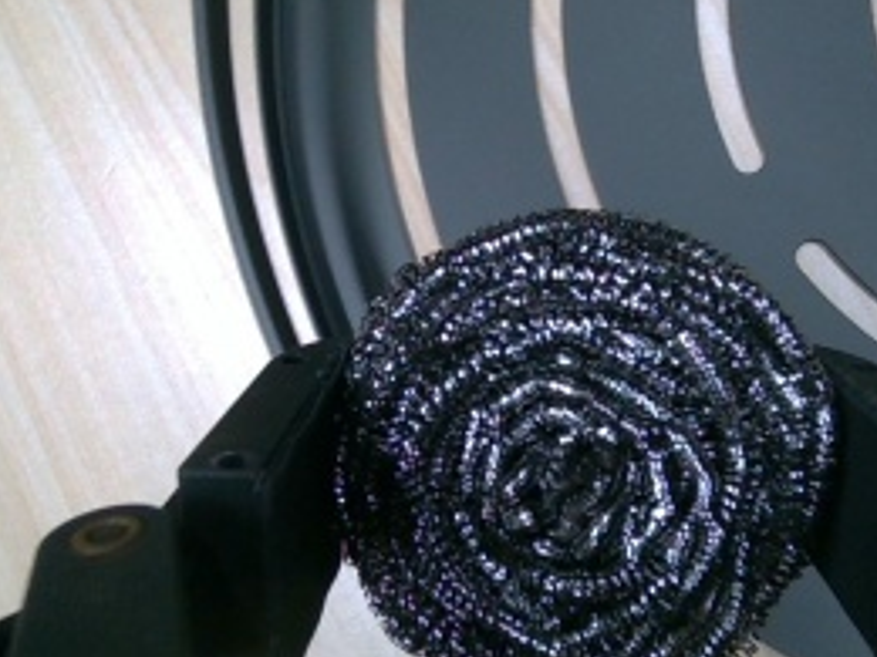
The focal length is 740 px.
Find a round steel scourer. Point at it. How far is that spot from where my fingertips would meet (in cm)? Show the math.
Where the fingertips would meet: pixel (552, 375), depth ≈ 11.2 cm
Round steel scourer: pixel (588, 426), depth ≈ 7.0 cm
Ahead = object depth - fingertip depth = 7.0 - 11.2 = -4.2 cm
Right of the fingertips ≈ 0.0 cm
Down from the fingertips ≈ 0.2 cm
Straight-line distance = sqrt(ahead^2 + right^2 + down^2) = sqrt((-4.2)^2 + 0.0^2 + 0.2^2) = 4.2 cm
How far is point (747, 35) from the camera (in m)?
0.18
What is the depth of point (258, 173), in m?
0.19
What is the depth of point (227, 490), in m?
0.06
